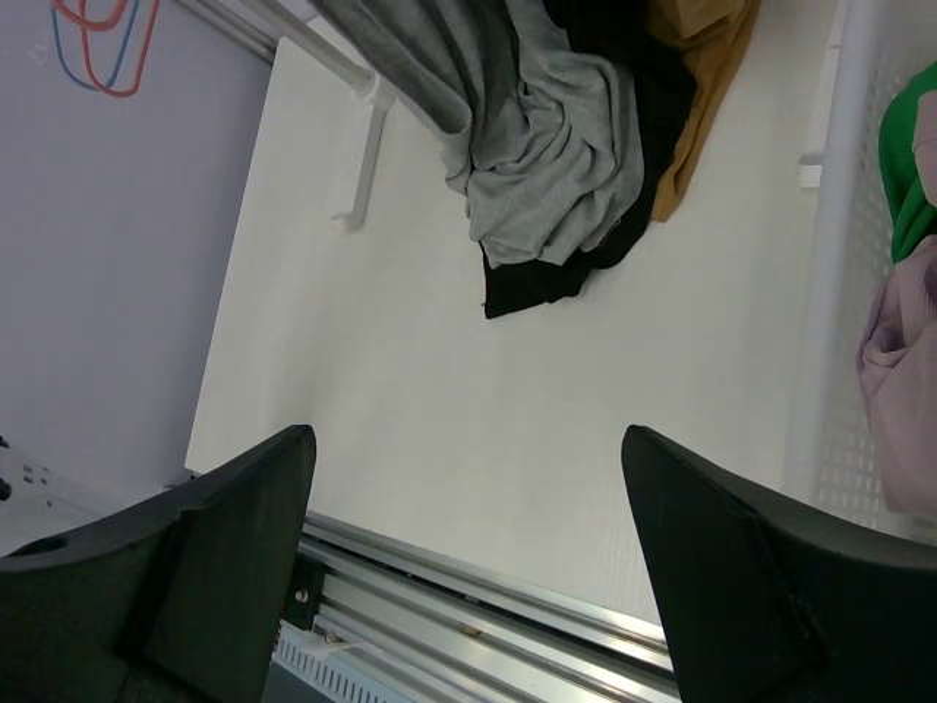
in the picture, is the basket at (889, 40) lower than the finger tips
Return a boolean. false
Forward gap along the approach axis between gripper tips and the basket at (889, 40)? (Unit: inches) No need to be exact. 9 in
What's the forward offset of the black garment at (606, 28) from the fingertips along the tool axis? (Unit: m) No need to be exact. 0.35 m
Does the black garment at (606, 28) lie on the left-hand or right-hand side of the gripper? right
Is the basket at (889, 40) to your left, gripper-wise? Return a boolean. false
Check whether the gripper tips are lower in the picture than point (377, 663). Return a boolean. false
